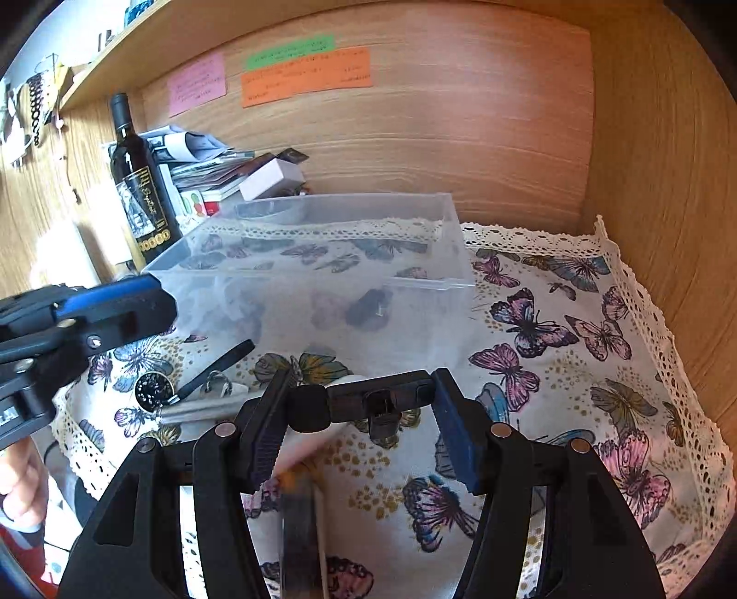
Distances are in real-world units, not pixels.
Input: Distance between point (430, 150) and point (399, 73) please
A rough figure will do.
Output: About 12 cm apart.
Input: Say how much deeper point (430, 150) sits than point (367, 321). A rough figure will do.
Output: Roughly 17 cm.
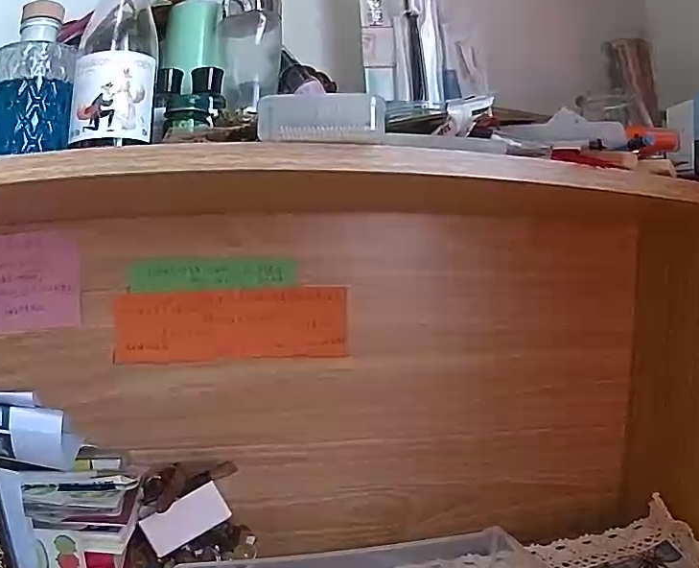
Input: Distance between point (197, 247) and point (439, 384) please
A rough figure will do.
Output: About 26 cm apart.
